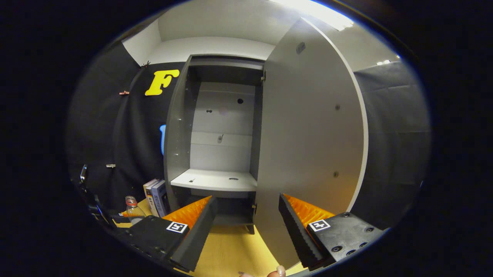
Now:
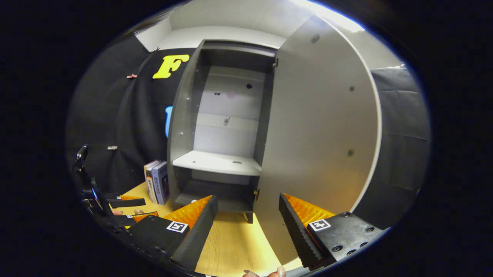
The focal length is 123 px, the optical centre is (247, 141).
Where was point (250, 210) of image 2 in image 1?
[250, 222]
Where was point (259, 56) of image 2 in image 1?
[247, 70]
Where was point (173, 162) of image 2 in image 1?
[171, 182]
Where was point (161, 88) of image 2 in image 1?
[154, 105]
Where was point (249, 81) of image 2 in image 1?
[240, 96]
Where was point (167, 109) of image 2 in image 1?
[161, 127]
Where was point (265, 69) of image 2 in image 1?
[254, 82]
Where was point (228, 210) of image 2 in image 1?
[229, 223]
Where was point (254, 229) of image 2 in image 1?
[255, 239]
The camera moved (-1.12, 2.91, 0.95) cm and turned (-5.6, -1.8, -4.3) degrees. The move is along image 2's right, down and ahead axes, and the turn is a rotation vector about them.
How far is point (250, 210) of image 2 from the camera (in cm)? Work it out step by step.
Match in image 1: (250, 222)
Lens distortion: too large to triangulate
Estimated depth ≈ 49.9 cm
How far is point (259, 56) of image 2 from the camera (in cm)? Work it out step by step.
Match in image 1: (247, 70)
Lens distortion: too large to triangulate
Estimated depth ≈ 45.8 cm
